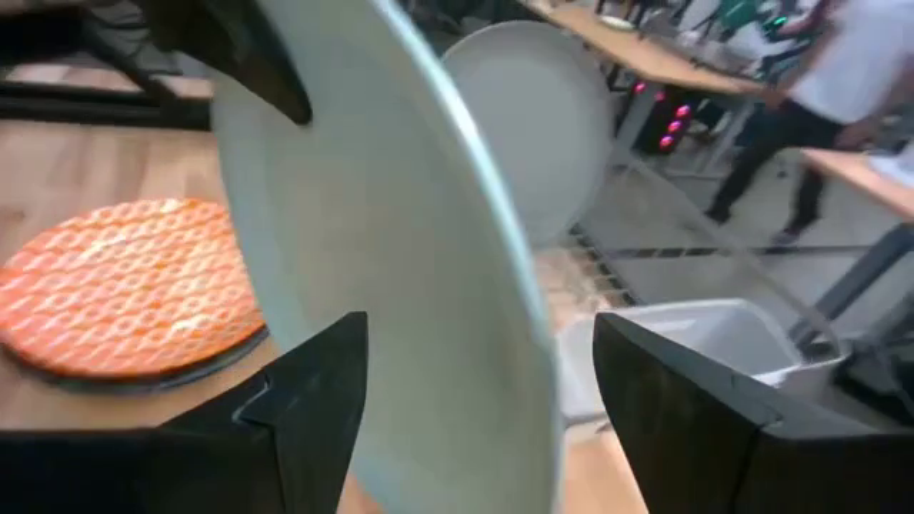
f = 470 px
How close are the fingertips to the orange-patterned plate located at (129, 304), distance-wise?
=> 0.384 meters
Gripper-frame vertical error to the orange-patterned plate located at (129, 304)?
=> down: 0.113 meters
